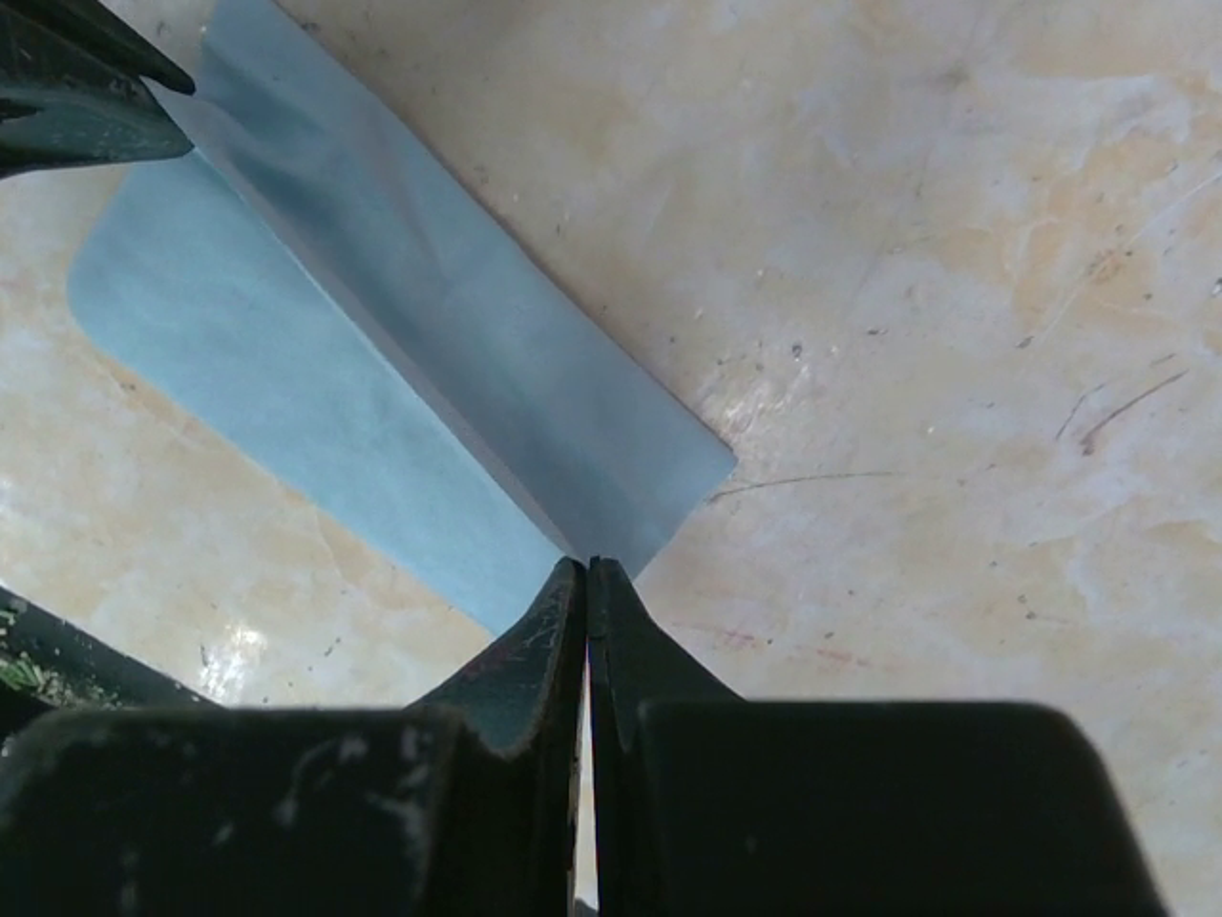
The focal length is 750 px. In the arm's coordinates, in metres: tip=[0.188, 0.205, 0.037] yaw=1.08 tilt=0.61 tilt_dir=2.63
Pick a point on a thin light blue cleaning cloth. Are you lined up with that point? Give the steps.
Thin light blue cleaning cloth: at (298, 277)
Where the gripper would land if lowered vertically: (592, 524)
Offset right in the image ≈ -0.063 m
Offset up in the image ≈ 0.055 m
Image right, in the arm's axes = (cos(yaw), sin(yaw)) = (cos(1.08), sin(1.08)) = (0.471, 0.882)
Image up, in the arm's axes = (-sin(yaw), cos(yaw)) = (-0.882, 0.471)
Move = offset right × image right + offset up × image up = -0.063 × (0.471, 0.882) + 0.055 × (-0.882, 0.471) = (-0.078, -0.030) m
Goal = tip + move = (0.188, 0.205) + (-0.078, -0.030) = (0.110, 0.175) m
Length of the move = √((-0.078)² + (-0.030)²) = 0.084 m
Lined up (within 0.02 m)? 0.084 ≥ 0.02, so no
